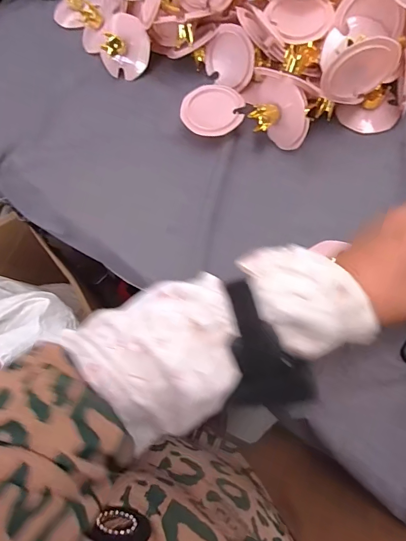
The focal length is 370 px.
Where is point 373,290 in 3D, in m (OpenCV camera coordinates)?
(0.114, 0.013, 0.251)

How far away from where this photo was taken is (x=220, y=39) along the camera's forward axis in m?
0.475

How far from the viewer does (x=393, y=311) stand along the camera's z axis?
0.256 meters

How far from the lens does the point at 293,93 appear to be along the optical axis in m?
0.397

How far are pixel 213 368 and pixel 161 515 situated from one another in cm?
9.3

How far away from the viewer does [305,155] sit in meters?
0.447

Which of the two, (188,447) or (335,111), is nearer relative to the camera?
(188,447)

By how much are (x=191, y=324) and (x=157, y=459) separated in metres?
0.176

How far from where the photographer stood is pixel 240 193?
0.430 meters

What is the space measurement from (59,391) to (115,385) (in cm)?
3.7

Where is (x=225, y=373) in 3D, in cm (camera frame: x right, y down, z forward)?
(1.6, 7.2, 26.1)

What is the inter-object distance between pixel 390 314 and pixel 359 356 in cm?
12.2

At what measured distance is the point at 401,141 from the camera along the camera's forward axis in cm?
44.4

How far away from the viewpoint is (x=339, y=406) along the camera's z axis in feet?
1.153

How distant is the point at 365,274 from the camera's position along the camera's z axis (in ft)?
0.837

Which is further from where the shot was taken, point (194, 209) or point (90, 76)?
point (90, 76)

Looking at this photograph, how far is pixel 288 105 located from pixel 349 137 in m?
0.099

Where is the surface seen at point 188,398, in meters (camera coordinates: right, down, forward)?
(-0.010, 0.089, 0.261)

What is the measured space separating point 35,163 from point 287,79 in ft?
1.025

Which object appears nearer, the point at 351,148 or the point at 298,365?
the point at 298,365

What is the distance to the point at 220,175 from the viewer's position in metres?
0.439

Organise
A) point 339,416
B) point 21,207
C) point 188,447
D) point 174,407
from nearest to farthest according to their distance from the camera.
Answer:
point 174,407 → point 339,416 → point 188,447 → point 21,207

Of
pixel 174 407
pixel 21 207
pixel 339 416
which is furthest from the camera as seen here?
pixel 21 207
